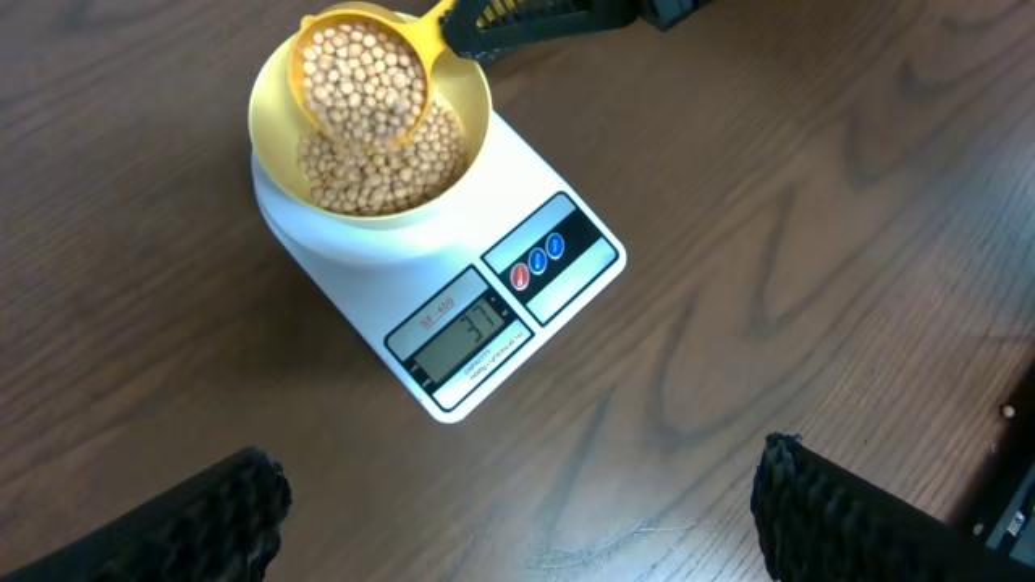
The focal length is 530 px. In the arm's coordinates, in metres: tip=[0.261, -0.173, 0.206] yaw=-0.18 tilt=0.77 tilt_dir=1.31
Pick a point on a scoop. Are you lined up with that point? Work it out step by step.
Scoop: pixel (427, 46)
Going straight down, the gripper lands at: (489, 466)
Offset right in the image ≈ -0.035 m
Offset up in the image ≈ 0.177 m
Image right, in the arm's axes = (cos(yaw), sin(yaw)) = (cos(-0.18), sin(-0.18)) = (0.984, -0.179)
Image up, in the arm's axes = (-sin(yaw), cos(yaw)) = (0.179, 0.984)
Move = offset right · image right + offset up · image up = -0.035 · (0.984, -0.179) + 0.177 · (0.179, 0.984) = (-0.003, 0.180) m
New position = tip + move = (0.261, -0.173) + (-0.003, 0.180) = (0.258, 0.007) m
Distance to move = √((-0.003)² + 0.180²) = 0.180 m
Lined up (within 0.02 m)? 0.180 ≥ 0.02, so no
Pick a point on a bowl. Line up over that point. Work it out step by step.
Bowl: pixel (471, 112)
Going straight down, the gripper lands at: (489, 466)
Offset right in the image ≈ -0.017 m
Offset up in the image ≈ 0.186 m
Image right, in the arm's axes = (cos(yaw), sin(yaw)) = (cos(-0.18), sin(-0.18)) = (0.984, -0.179)
Image up, in the arm's axes = (-sin(yaw), cos(yaw)) = (0.179, 0.984)
Move = offset right · image right + offset up · image up = -0.017 · (0.984, -0.179) + 0.186 · (0.179, 0.984) = (0.017, 0.186) m
New position = tip + move = (0.261, -0.173) + (0.017, 0.186) = (0.278, 0.013) m
Distance to move = √(0.017² + 0.186²) = 0.187 m
Lined up to begin with (within 0.02 m)? 0.187 ≥ 0.02, so no
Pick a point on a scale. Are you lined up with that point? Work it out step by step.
Scale: pixel (534, 178)
Going straight down, the gripper lands at: (489, 466)
Offset right in the image ≈ 0.023 m
Offset up in the image ≈ 0.169 m
Image right, in the arm's axes = (cos(yaw), sin(yaw)) = (cos(-0.18), sin(-0.18)) = (0.984, -0.179)
Image up, in the arm's axes = (-sin(yaw), cos(yaw)) = (0.179, 0.984)
Move = offset right · image right + offset up · image up = 0.023 · (0.984, -0.179) + 0.169 · (0.179, 0.984) = (0.053, 0.162) m
New position = tip + move = (0.261, -0.173) + (0.053, 0.162) = (0.314, -0.011) m
Distance to move = √(0.053² + 0.162²) = 0.170 m
Lined up (within 0.02 m)? 0.170 ≥ 0.02, so no
